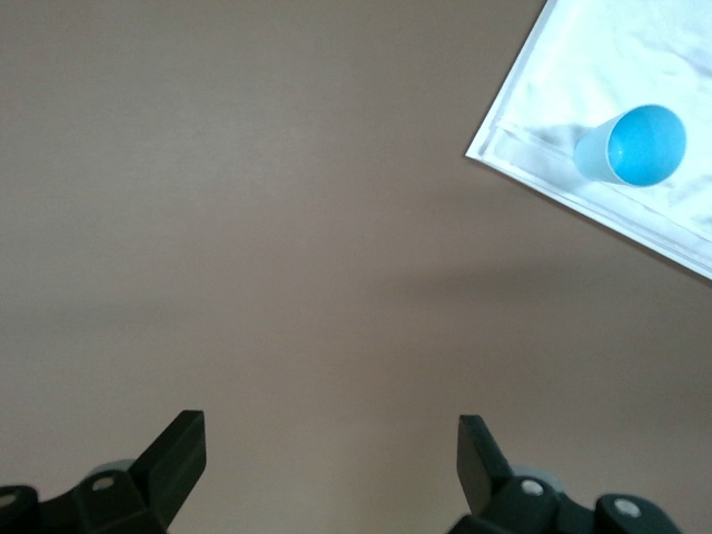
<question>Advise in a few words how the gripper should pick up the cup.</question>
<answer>Grip gently, without crushing it.</answer>
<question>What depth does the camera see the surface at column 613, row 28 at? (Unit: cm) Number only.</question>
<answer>45.5</answer>
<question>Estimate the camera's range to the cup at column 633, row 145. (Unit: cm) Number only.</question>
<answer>46.1</answer>
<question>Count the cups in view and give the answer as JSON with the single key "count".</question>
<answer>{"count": 1}</answer>
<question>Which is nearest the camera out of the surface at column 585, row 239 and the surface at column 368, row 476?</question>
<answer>surface at column 585, row 239</answer>
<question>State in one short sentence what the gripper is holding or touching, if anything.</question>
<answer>The gripper doesn't appear to be holding anything.</answer>
